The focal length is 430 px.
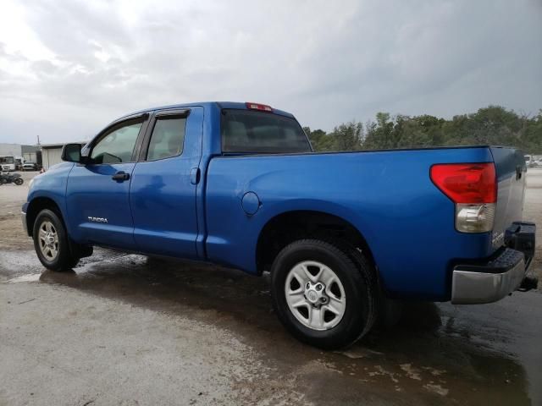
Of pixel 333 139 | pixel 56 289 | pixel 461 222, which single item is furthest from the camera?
pixel 333 139

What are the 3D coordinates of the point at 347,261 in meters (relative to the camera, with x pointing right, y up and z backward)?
(0.51, -0.39, -2.81)

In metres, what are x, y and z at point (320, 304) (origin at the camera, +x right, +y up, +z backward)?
(0.35, -0.71, -2.97)

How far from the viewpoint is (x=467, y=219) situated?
237 centimetres

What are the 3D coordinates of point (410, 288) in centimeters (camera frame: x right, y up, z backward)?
(86, -53, -264)

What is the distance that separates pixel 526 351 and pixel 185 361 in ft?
7.80

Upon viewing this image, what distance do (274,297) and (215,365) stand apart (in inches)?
25.4

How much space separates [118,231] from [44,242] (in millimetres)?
1590

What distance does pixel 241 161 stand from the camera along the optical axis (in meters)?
3.30

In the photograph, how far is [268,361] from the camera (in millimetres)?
2863

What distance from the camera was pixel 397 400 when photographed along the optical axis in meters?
2.39

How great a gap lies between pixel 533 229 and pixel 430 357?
3.89 feet

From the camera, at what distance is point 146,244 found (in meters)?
4.04

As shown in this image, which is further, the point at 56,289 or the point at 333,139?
the point at 333,139

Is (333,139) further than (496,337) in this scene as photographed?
Yes

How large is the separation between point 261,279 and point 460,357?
7.93ft

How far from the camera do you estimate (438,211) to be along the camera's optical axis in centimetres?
242

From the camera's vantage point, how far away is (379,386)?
8.36ft

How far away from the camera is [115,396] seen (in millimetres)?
2459

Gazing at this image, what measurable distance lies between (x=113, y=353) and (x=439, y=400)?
2.13 m

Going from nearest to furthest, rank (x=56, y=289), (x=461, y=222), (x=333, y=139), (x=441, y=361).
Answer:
(x=461, y=222) < (x=441, y=361) < (x=56, y=289) < (x=333, y=139)

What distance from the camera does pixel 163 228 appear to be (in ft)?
12.7

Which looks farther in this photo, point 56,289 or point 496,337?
point 56,289
